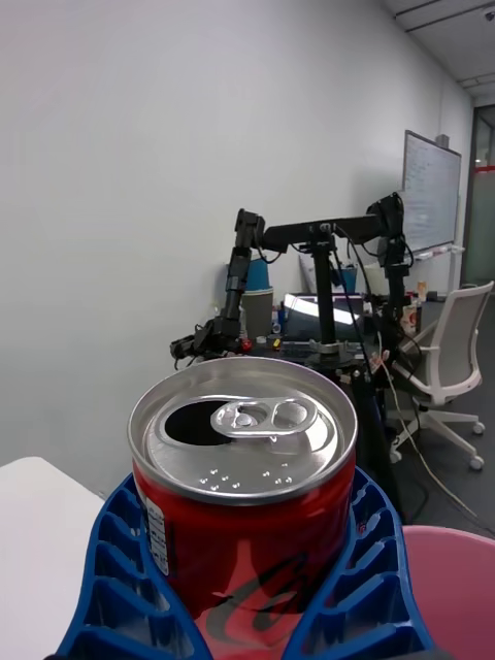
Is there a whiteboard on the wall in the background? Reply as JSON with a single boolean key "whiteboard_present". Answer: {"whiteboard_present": true}
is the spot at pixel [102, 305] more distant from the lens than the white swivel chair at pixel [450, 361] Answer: no
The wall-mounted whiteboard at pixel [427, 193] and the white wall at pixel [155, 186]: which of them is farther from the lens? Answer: the wall-mounted whiteboard
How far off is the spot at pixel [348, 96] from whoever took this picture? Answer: 2.81m
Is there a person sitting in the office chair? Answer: No, the chair is empty.
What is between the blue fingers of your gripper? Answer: a red drink can
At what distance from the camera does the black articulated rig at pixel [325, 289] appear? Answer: 0.82m
